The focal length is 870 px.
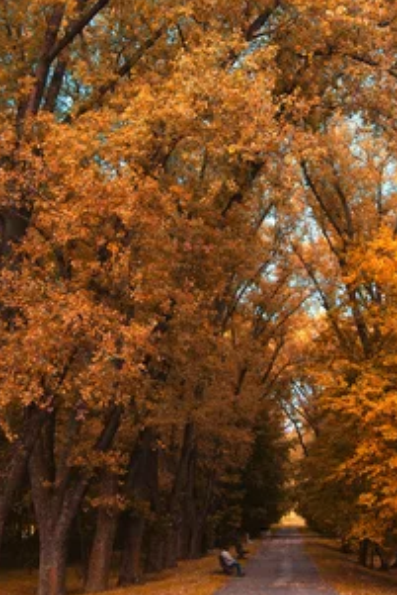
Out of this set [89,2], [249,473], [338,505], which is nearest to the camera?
[89,2]

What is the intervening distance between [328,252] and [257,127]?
19.8 meters

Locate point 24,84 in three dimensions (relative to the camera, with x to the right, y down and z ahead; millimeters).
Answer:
(-3274, -3995, 16041)

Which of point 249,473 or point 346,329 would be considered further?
point 249,473

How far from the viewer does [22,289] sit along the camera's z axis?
14271 mm

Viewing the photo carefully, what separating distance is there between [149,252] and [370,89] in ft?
20.7

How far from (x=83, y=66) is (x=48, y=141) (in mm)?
3454

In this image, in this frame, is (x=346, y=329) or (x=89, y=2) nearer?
(x=89, y=2)

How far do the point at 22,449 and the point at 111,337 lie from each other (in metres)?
3.71

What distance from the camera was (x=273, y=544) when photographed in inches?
2293

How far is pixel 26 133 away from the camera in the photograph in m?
15.3

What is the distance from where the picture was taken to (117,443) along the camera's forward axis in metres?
28.2

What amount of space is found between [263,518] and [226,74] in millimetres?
50894

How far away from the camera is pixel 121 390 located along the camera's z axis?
17.5 metres

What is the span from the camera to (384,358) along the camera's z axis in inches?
845

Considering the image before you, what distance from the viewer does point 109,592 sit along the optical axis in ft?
76.7

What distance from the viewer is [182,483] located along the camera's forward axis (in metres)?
34.8

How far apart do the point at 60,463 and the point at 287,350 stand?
28.8 meters

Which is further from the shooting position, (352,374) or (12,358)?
(352,374)

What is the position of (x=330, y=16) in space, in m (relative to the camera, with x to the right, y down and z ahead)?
(2.63, -5.54, 16.68)

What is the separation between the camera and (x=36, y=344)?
1372 cm

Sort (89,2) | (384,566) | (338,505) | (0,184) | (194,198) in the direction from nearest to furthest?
(0,184) < (89,2) < (194,198) < (338,505) < (384,566)

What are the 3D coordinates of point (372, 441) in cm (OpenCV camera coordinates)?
(395, 323, 2031)
